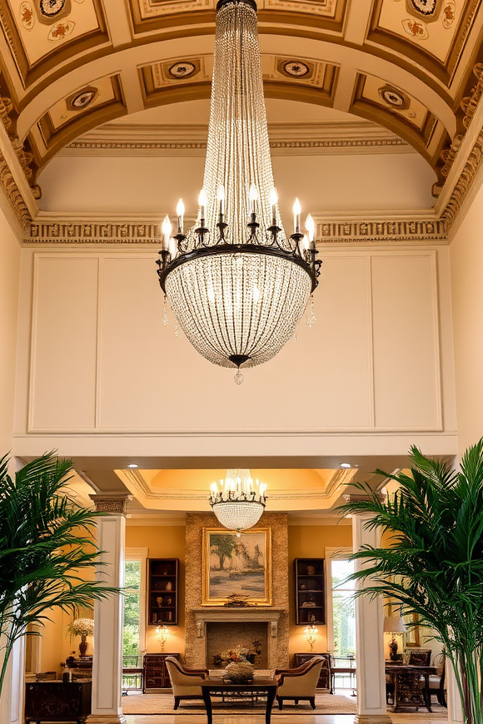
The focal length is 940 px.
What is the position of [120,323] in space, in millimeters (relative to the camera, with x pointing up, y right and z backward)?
(377, -1203, -9387)

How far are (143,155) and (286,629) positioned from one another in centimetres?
1217

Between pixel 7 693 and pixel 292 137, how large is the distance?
20.7 feet

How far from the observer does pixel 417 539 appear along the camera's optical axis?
566 centimetres

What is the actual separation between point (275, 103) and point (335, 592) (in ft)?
42.5

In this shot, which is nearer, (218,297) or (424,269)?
(218,297)

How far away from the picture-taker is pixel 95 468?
9948mm

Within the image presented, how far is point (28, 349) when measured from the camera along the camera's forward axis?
9.28 m

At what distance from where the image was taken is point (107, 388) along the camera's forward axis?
9.23 m

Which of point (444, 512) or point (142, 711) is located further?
point (142, 711)

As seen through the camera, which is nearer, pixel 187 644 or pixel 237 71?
pixel 237 71

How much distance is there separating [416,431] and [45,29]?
16.1 ft

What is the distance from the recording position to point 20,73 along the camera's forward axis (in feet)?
27.3

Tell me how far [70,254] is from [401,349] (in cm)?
345

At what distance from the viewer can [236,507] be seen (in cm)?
1447

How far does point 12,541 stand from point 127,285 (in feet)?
13.7

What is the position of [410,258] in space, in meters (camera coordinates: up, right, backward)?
(1.03, 1.70, -9.56)

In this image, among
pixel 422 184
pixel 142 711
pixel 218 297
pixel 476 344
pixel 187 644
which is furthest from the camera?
pixel 187 644

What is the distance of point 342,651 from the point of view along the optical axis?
20395 millimetres

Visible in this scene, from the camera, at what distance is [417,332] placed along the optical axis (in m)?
9.35

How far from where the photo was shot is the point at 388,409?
30.0 ft

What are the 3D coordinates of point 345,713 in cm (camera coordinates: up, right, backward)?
(-568, 168, -1479)

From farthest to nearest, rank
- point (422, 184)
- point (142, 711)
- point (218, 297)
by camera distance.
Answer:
point (142, 711)
point (422, 184)
point (218, 297)
